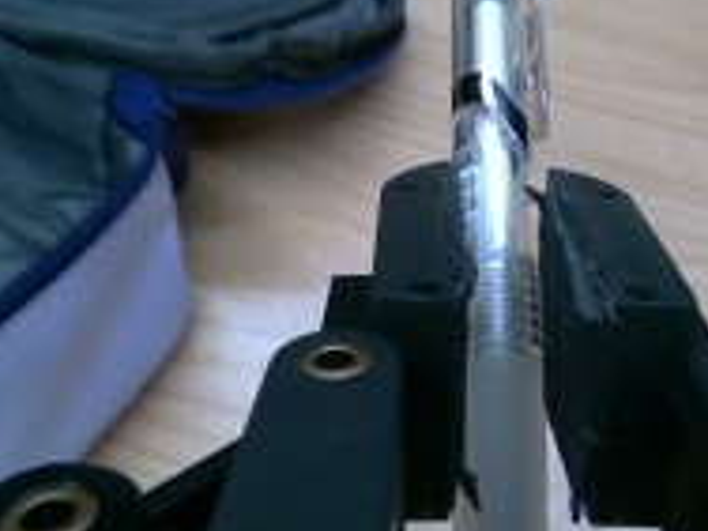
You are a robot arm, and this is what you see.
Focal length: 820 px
Which of the point at column 664, row 431 or the point at column 47, row 419 is the shorter distance from the camera? Reply in plain English.
The point at column 664, row 431, I think.
At which pixel can you see a pen, and how far away, in inches?
column 502, row 77, 5 inches
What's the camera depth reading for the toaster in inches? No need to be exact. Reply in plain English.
I can't find the toaster in this picture.
